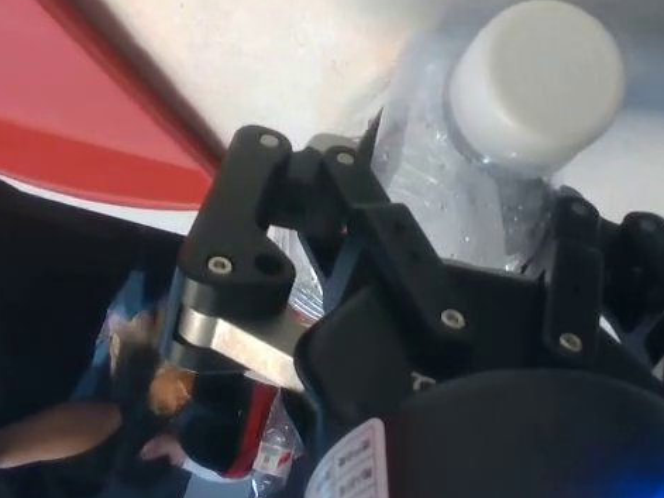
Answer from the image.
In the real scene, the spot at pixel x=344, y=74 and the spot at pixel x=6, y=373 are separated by 119.5 centimetres, point to point.
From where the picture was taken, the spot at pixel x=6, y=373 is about 134.6 centimetres away.
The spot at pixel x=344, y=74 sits 29.7 centimetres from the camera.
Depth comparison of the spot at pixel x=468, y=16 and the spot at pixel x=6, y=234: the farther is the spot at pixel x=6, y=234.
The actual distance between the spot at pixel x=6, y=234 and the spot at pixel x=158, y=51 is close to 108.8 centimetres.
